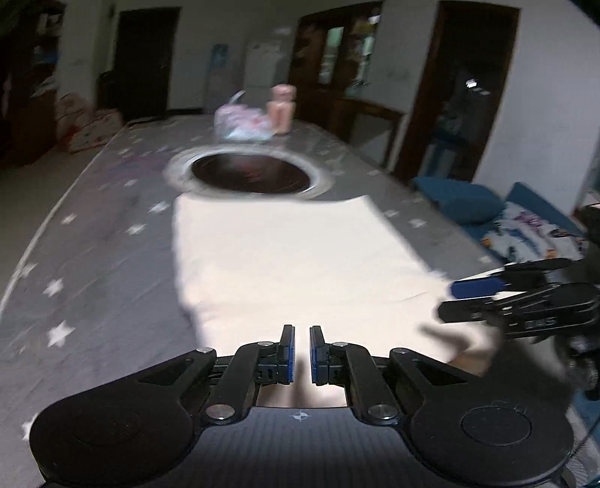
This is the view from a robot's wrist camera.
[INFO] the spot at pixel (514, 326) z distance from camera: 6.0 in
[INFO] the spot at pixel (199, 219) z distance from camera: 12.3 in
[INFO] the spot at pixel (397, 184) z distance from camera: 23.6 in
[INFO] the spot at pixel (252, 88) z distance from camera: 146.4 in
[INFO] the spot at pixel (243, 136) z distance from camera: 24.6 in
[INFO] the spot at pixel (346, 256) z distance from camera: 12.4 in
